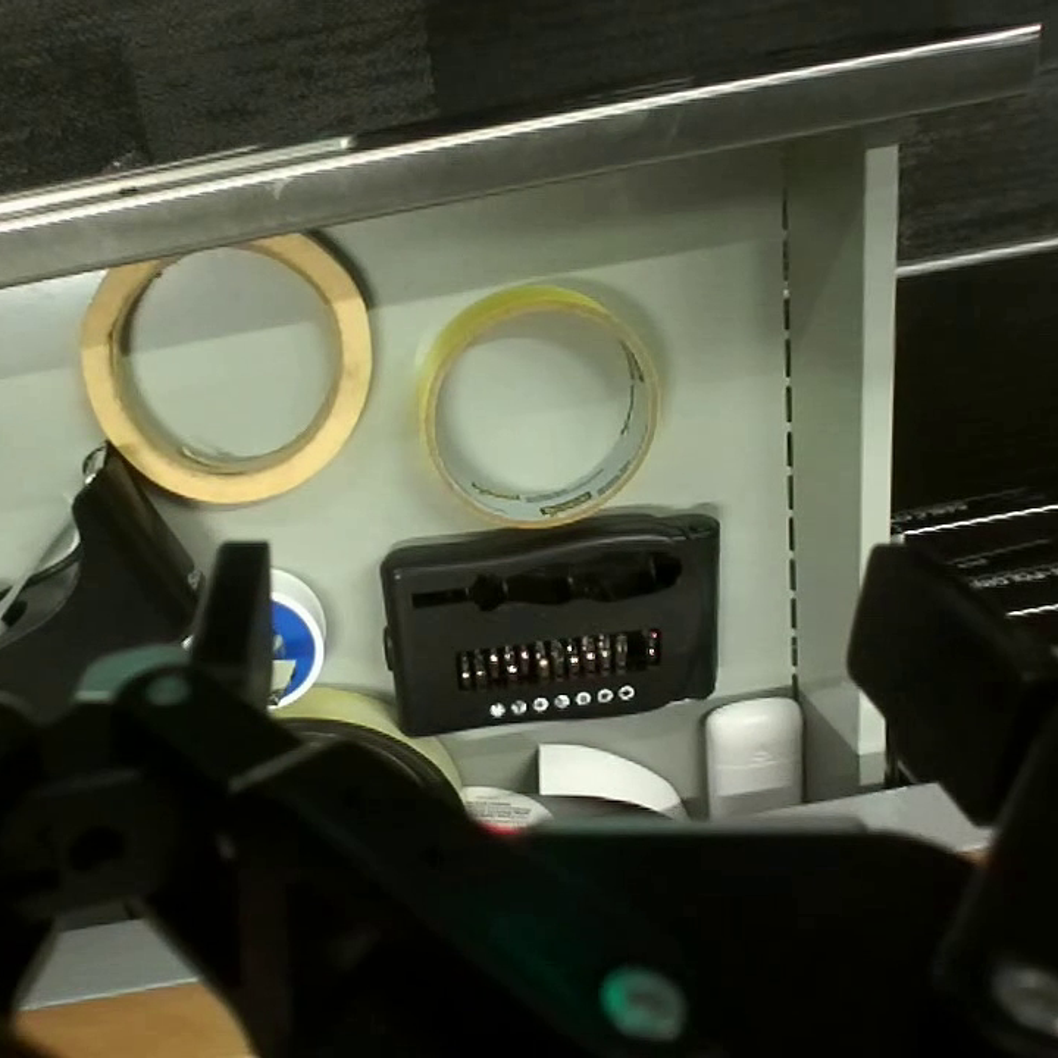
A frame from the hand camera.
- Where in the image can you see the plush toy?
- I can't tell, because I don't see any plush toy.
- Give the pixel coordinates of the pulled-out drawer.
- (531, 172)
